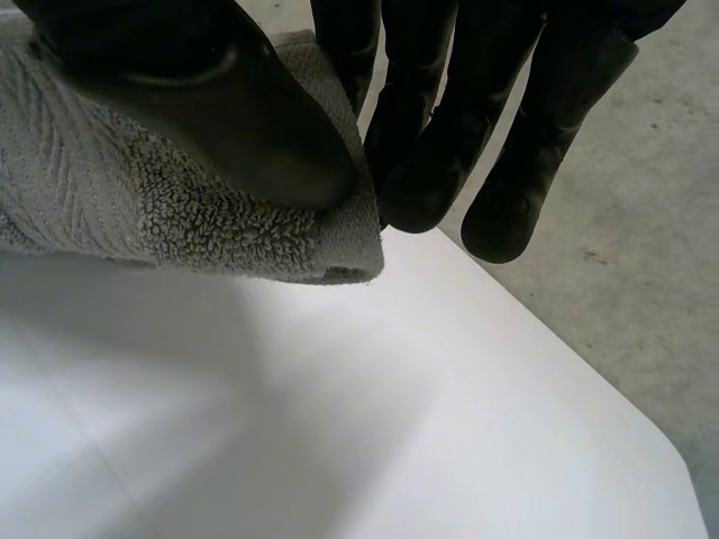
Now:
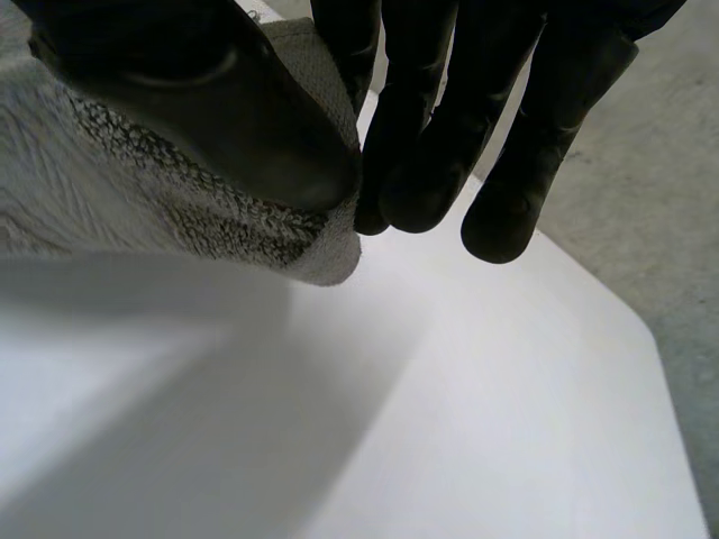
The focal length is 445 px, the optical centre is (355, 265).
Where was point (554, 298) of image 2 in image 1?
[566, 409]
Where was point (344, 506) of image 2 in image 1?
out of view
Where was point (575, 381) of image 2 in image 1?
[588, 517]
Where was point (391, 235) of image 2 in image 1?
[381, 325]
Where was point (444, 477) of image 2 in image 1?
out of view
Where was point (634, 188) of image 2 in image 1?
[655, 293]
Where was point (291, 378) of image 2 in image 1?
[222, 493]
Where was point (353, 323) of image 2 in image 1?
[316, 427]
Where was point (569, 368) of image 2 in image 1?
[580, 500]
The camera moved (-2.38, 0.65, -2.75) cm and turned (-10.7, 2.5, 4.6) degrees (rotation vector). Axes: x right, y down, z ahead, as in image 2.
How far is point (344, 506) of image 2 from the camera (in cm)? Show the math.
Match in image 1: out of view, so can't triangulate
Depth ≈ 18.4 cm
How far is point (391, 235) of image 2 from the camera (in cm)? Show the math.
Match in image 1: (381, 325)
Lens distortion: small
Without the rotation = (381, 325) rotated by (10.7, -2.5, -4.6) degrees = (363, 240)
Shift in x = 363 − 391 = -28 px
Pixels from centre = 363 − 355 = 8 px
Depth = (focal length × move right − pixels from centre × move ahead) ÷ shift = (445 × (-2.38) − 8 × (-2.75)) ÷ (-28) = (-1059.1 − (-22)) ÷ (-28) = -1037.1 ÷ (-28) = 37.0 cm
